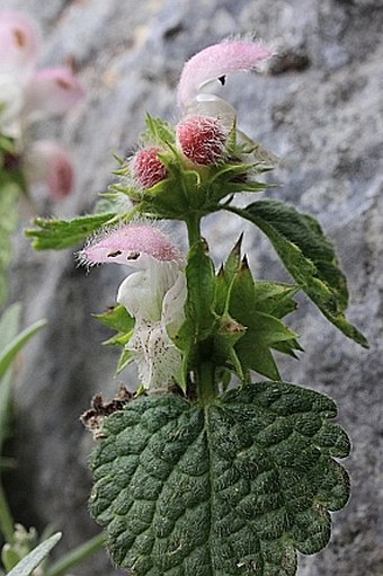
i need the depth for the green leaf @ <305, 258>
about 19.5 cm
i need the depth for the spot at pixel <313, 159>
about 26.8 cm
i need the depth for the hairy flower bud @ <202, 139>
about 18.5 cm
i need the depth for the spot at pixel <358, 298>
about 24.4 cm
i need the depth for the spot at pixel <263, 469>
about 18.0 cm
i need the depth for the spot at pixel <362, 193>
about 25.3 cm
